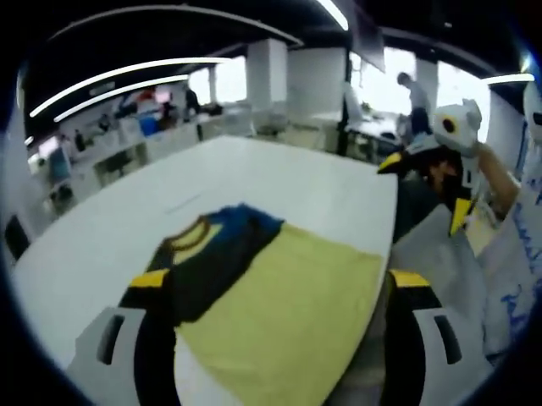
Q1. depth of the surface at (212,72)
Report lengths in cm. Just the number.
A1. 454.6

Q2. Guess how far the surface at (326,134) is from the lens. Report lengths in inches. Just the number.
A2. 91.6

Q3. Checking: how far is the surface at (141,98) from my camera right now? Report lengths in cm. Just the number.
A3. 358.6

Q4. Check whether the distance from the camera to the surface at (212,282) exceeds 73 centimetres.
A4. no

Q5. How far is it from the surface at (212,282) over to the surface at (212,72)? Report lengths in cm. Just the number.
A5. 633.4

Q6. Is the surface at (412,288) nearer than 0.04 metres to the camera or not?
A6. no

